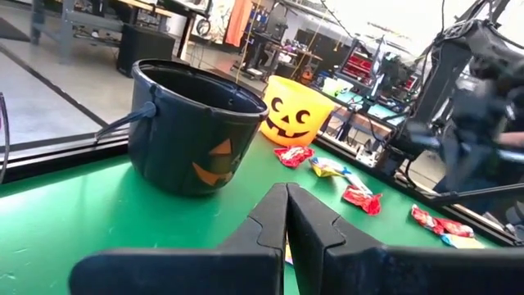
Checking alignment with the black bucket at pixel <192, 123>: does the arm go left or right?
left
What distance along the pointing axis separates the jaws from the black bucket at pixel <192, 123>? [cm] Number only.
17
